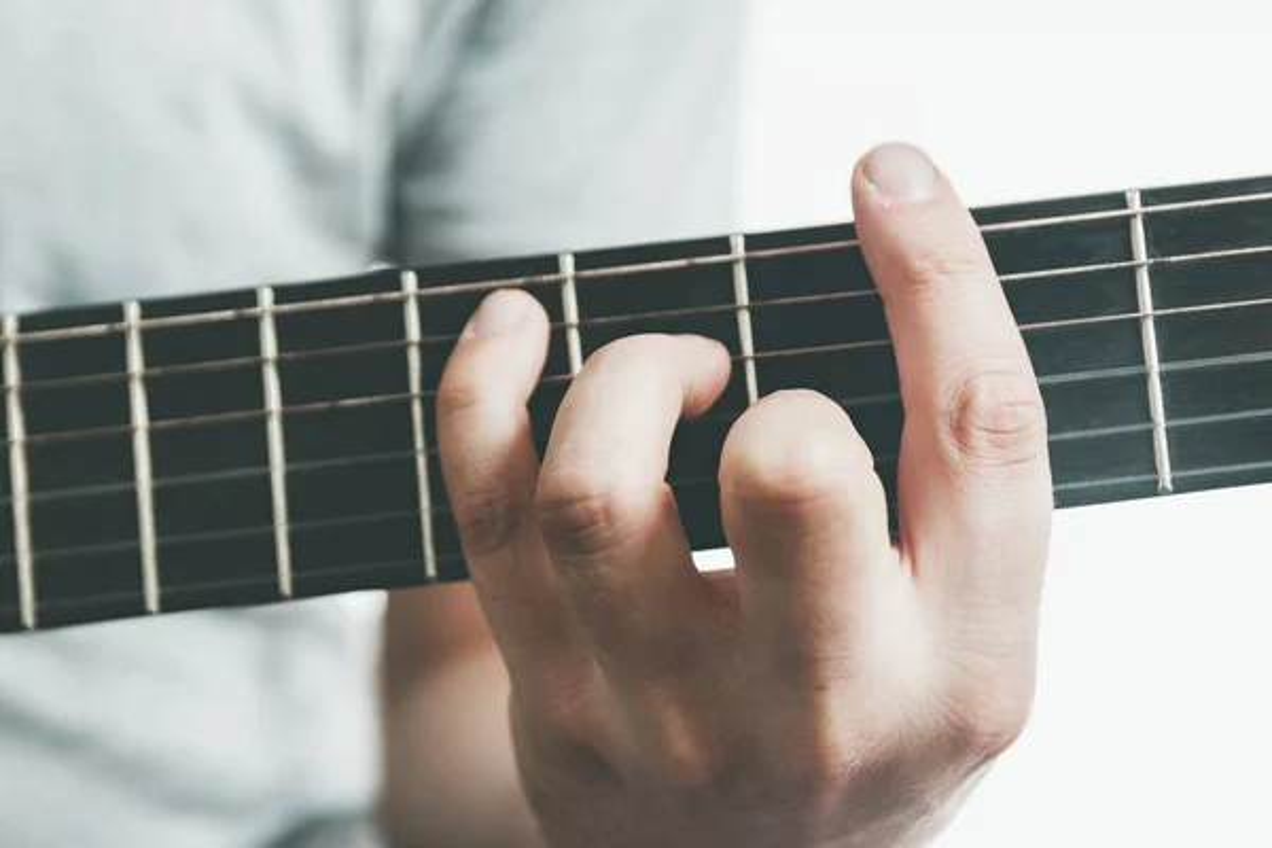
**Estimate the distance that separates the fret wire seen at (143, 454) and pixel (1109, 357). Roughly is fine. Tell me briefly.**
Approximately 16 cm.

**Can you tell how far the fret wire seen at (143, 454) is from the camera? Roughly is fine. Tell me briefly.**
The camera is 27 cm from the fret wire seen at (143, 454).

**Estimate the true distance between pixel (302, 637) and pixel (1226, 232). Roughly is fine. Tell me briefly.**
Just about 20 cm.

